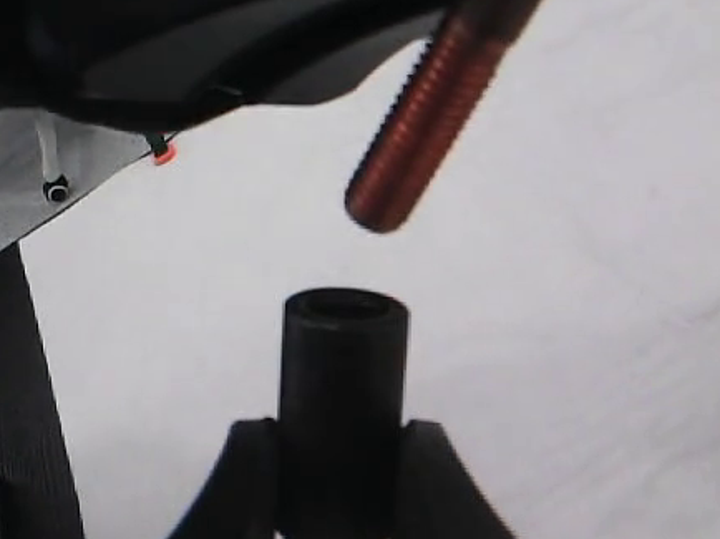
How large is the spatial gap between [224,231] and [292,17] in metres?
0.443

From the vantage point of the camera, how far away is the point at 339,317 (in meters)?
0.107

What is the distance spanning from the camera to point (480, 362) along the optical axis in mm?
400

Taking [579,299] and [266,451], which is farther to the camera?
[579,299]

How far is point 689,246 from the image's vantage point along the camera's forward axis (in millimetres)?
391

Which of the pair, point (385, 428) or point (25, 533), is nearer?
point (385, 428)

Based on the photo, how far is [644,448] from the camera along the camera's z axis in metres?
0.347

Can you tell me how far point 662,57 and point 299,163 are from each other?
229mm

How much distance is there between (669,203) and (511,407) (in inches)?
5.10

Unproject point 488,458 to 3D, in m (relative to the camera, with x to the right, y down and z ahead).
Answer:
(0.057, 0.084, 0.371)

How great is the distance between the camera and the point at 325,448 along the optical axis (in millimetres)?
107

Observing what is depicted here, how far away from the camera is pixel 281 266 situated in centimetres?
49.1

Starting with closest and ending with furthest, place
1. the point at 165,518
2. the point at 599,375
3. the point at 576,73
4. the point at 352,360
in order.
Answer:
the point at 352,360 → the point at 599,375 → the point at 165,518 → the point at 576,73

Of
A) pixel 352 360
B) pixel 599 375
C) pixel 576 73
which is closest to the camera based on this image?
pixel 352 360

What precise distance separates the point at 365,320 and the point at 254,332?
0.370 meters

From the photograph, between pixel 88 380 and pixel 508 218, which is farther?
pixel 88 380

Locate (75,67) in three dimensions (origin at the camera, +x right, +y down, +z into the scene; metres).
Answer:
(-0.035, -0.025, 0.099)

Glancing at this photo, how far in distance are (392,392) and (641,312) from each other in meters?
0.300

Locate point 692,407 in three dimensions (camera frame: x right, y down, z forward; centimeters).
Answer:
(13.7, 5.7, 34.9)

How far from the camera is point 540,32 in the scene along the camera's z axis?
51.6 centimetres

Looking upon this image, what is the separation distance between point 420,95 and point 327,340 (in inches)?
1.31

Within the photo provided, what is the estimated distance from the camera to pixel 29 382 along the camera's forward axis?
1.730 feet

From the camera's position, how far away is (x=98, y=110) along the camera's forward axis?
111 mm
